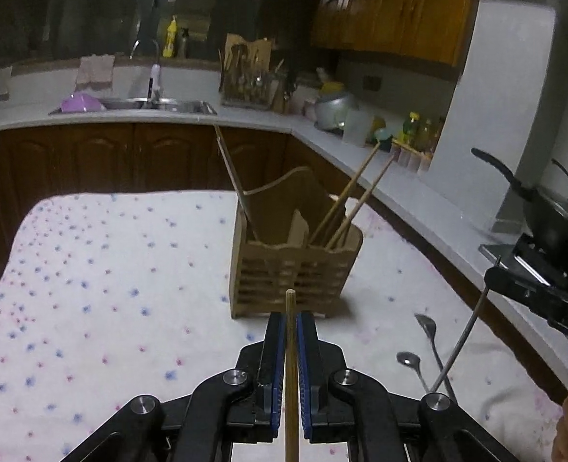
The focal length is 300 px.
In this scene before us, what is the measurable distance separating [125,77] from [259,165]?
0.975 m

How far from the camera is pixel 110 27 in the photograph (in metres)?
1.291

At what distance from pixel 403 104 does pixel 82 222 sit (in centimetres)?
151.9

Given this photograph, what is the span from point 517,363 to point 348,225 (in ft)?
1.333

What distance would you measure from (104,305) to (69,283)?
0.072 m

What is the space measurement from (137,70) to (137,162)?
26.72 inches

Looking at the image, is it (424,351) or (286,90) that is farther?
(286,90)

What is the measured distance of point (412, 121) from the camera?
124.9 centimetres

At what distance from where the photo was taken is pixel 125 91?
1.422 meters

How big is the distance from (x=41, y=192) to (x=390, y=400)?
1527mm

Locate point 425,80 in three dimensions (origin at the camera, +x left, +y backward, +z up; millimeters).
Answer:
(-704, -1248, 761)

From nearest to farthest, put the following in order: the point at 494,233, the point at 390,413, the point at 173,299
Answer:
1. the point at 390,413
2. the point at 173,299
3. the point at 494,233

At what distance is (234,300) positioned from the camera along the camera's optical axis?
35.8 cm

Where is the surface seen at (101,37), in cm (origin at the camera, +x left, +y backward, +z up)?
(111.4, -130.1, 120.1)

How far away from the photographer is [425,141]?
1.227 meters

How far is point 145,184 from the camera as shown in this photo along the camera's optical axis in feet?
4.102

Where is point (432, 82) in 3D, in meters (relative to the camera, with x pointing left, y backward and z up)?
(-0.719, -1.208, 0.730)

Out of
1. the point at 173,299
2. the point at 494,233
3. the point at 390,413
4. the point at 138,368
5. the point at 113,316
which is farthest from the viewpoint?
the point at 494,233

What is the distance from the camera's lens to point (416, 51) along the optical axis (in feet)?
3.108

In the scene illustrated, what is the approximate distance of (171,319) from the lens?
342 mm

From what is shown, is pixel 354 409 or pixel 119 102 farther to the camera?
pixel 119 102

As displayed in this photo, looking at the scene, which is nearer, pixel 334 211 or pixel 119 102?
pixel 334 211

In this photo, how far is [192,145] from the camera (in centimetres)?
124.6
